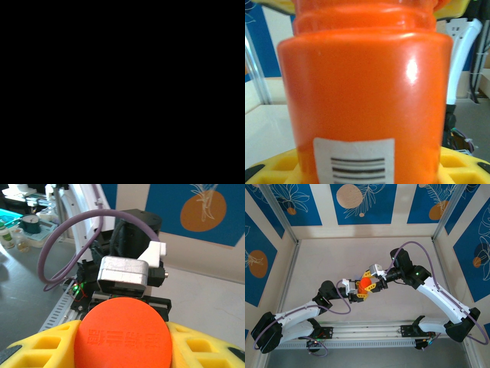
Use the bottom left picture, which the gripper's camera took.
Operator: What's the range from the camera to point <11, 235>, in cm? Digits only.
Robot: 64.4
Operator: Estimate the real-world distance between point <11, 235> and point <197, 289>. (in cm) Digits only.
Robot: 82.0
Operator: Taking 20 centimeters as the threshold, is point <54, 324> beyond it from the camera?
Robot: Yes
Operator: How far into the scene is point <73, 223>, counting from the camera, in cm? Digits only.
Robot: 15.0
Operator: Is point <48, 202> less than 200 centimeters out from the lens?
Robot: Yes
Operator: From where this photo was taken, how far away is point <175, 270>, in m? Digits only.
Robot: 0.686
